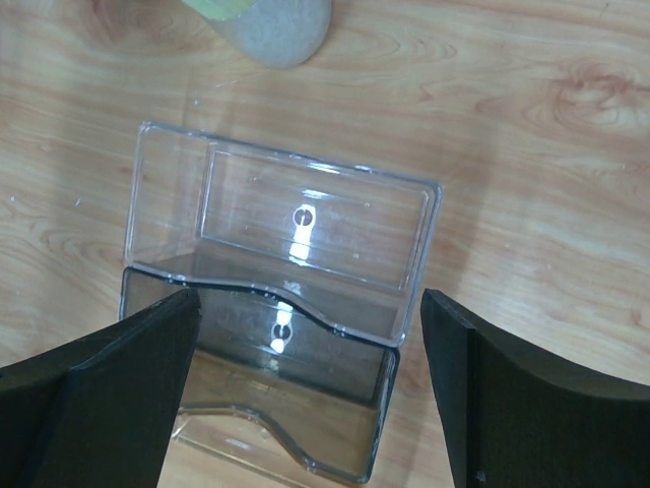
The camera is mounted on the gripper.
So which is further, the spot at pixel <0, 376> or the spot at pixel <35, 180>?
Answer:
The spot at pixel <35, 180>.
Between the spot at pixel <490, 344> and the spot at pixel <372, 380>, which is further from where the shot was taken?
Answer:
The spot at pixel <372, 380>.
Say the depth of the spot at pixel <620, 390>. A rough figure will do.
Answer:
64 millimetres.
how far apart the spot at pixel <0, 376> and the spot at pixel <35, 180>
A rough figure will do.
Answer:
319 millimetres.
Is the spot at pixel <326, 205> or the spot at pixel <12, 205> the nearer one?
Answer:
The spot at pixel <326, 205>.
